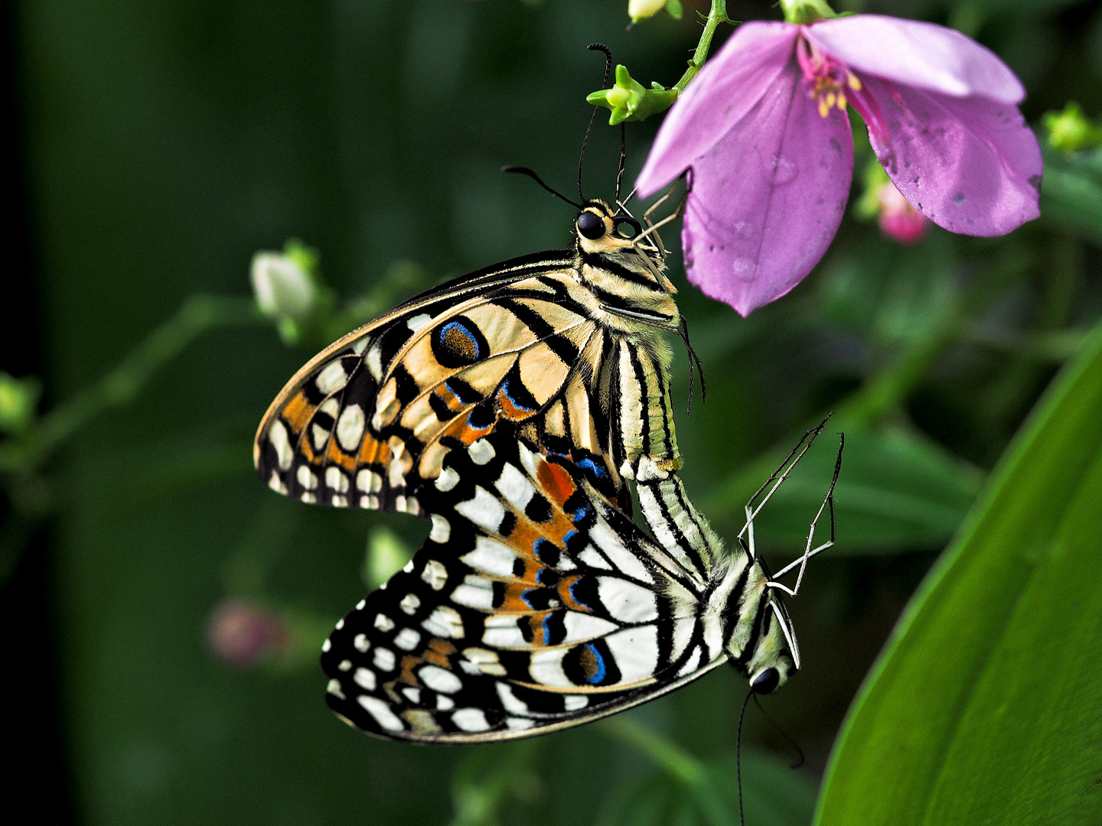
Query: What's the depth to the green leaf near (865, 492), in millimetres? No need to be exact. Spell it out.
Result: Two hundred twelve millimetres.
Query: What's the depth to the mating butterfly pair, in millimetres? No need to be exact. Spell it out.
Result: One hundred sixty-four millimetres.
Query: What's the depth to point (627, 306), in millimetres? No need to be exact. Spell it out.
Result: One hundred sixty millimetres.
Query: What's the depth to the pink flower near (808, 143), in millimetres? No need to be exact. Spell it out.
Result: One hundred fifty-two millimetres.
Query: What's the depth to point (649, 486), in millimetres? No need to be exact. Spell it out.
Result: One hundred fifty-seven millimetres.
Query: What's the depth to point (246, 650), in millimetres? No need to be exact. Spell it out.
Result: Two hundred fifty-two millimetres.
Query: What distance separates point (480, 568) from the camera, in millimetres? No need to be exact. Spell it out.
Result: One hundred sixty-eight millimetres.
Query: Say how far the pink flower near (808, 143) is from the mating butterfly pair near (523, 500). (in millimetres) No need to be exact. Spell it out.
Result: Forty-nine millimetres.
